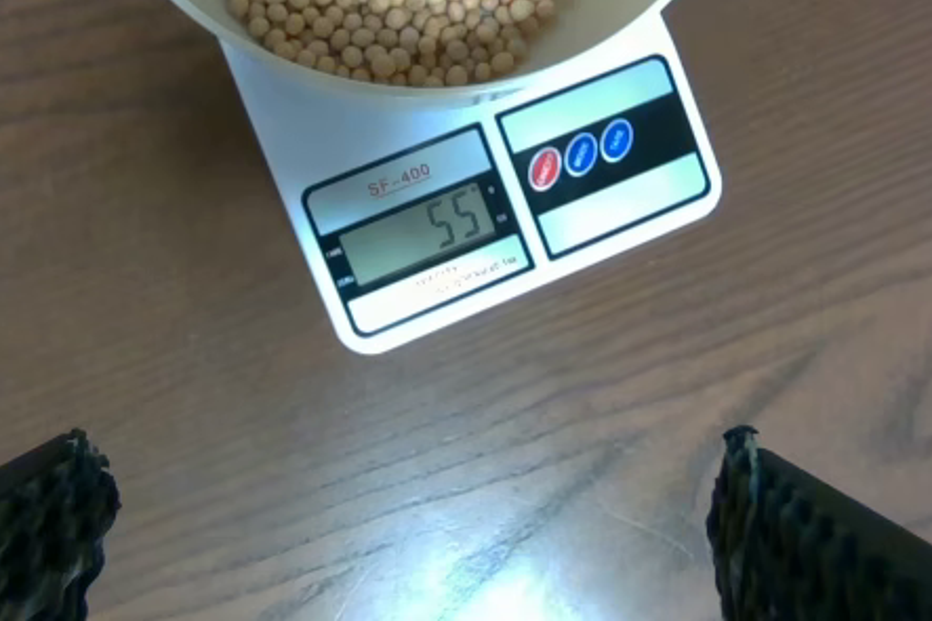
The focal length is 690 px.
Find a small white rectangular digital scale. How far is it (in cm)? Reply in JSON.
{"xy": [461, 203], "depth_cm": 24.4}
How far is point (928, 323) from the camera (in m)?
0.275
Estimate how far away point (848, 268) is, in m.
0.274
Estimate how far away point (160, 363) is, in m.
0.250
